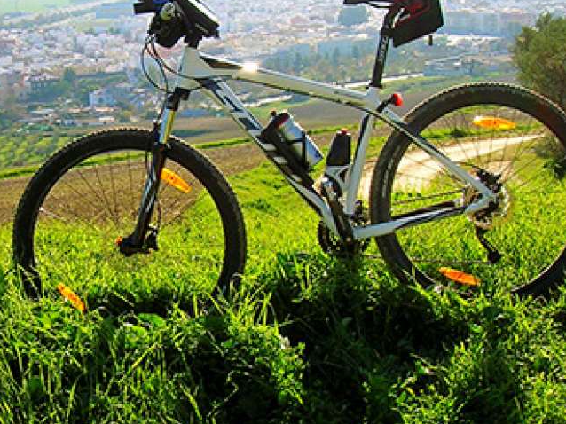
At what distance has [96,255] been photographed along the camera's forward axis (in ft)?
13.9

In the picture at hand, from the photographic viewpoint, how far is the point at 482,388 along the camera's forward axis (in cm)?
330

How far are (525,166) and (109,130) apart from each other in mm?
2486

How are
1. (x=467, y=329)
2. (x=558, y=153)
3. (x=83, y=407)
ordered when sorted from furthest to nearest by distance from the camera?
(x=558, y=153), (x=467, y=329), (x=83, y=407)

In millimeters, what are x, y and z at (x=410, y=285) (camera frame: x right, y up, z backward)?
(635, -365, -4016)

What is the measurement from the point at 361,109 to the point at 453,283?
3.43 feet

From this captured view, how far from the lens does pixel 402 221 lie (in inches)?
165

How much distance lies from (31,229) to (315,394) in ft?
5.77

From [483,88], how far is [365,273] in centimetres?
120

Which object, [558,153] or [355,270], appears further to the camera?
[558,153]

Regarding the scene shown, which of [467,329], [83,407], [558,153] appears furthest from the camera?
[558,153]

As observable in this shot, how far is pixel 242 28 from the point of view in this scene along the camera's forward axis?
1961 centimetres

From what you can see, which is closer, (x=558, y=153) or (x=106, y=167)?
(x=106, y=167)

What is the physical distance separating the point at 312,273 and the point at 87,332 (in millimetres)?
1251

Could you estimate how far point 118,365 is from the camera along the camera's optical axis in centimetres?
317

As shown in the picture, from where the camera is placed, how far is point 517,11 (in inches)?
1178

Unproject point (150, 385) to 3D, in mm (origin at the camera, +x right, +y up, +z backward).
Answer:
(-532, -693, -3100)

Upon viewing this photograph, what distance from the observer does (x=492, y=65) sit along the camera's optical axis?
28.3 metres

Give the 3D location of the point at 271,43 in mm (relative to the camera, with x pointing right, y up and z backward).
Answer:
(-248, 3493, -15944)

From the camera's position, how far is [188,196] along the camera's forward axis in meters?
4.14

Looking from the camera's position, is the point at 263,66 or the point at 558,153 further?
the point at 558,153

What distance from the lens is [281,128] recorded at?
13.5ft

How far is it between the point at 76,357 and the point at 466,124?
2.50 metres
